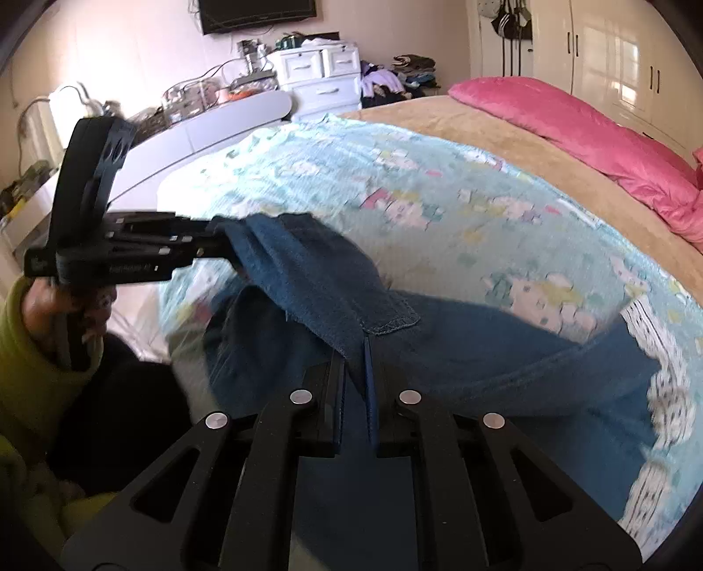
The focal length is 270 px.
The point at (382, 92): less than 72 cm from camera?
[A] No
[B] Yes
[A] No
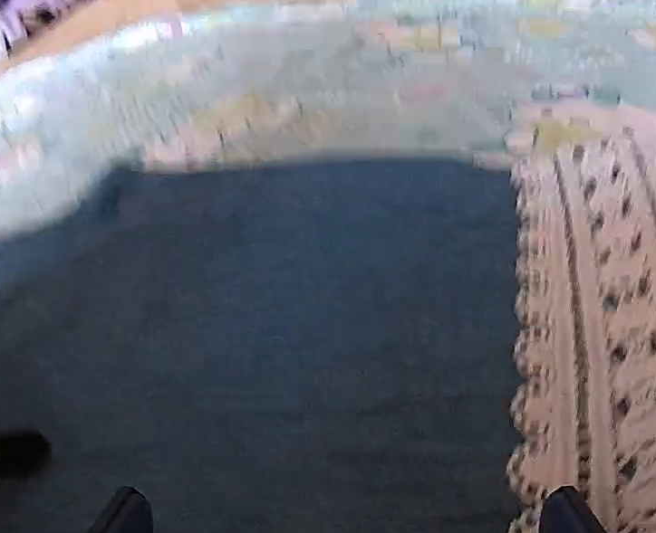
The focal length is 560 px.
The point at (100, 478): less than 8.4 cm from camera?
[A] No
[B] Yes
[A] No
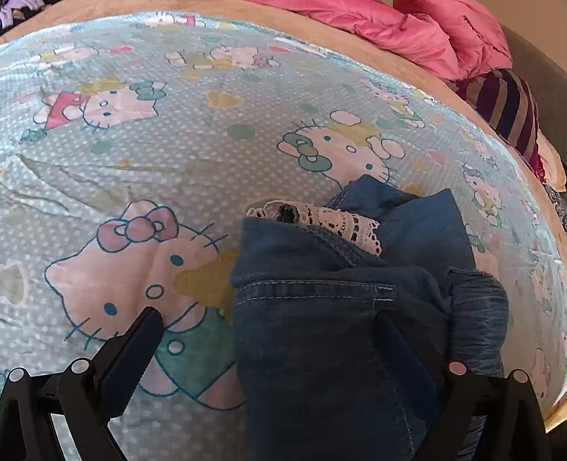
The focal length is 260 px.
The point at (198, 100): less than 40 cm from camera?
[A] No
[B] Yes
[B] Yes
